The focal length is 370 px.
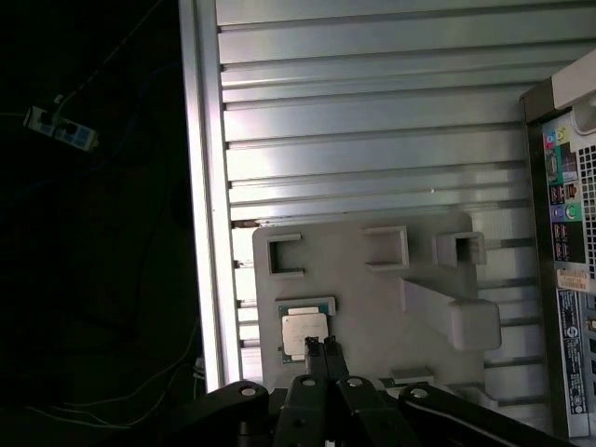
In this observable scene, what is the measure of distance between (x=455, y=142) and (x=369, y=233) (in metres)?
0.131

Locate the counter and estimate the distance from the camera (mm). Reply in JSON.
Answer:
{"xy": [372, 93], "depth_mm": 371}

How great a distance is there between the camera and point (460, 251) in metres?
0.353

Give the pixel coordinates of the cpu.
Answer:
(300,333)

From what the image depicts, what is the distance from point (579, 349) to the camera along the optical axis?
1.146 feet

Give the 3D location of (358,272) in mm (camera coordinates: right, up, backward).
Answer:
(62, -41, -362)

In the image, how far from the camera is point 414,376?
1.125 feet

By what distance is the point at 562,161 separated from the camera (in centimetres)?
32.9

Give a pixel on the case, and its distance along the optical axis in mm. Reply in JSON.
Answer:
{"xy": [568, 234], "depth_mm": 331}

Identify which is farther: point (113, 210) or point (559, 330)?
point (113, 210)

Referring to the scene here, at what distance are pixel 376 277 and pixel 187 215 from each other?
37.02 inches

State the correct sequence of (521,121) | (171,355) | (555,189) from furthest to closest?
1. (171,355)
2. (521,121)
3. (555,189)

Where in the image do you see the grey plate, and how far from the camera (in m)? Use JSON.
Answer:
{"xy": [372, 280], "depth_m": 0.362}

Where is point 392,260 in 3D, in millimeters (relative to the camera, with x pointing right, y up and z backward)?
(94, -29, -359)

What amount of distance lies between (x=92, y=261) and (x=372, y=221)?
1112 millimetres

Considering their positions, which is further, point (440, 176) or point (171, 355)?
point (171, 355)

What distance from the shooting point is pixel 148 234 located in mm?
1191

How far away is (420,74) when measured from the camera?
1.217 ft

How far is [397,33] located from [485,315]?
292 millimetres

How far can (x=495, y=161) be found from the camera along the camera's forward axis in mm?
369

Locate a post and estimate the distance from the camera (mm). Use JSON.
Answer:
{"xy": [456, 321], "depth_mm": 225}

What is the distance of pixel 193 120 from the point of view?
0.370m
